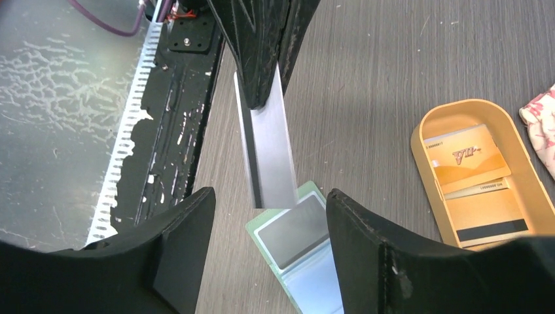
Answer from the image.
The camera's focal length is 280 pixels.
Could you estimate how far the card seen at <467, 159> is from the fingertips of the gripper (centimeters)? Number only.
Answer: 29.8
